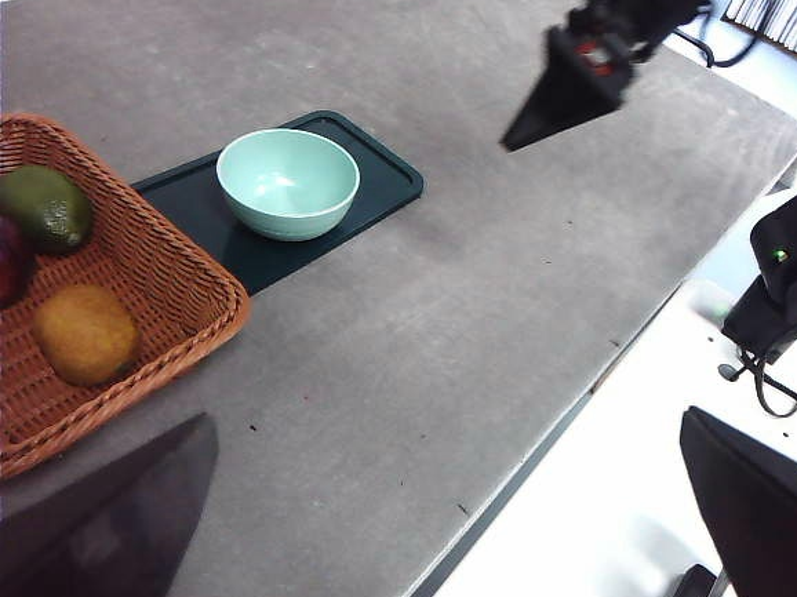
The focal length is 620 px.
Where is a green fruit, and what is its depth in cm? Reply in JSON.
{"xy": [44, 208], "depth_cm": 46.4}
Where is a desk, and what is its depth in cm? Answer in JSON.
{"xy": [455, 319], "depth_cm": 55.2}
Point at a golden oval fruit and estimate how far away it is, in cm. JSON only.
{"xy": [87, 335], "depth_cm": 40.8}
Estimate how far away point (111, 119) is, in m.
0.64
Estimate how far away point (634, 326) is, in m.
0.59
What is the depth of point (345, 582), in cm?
39.1
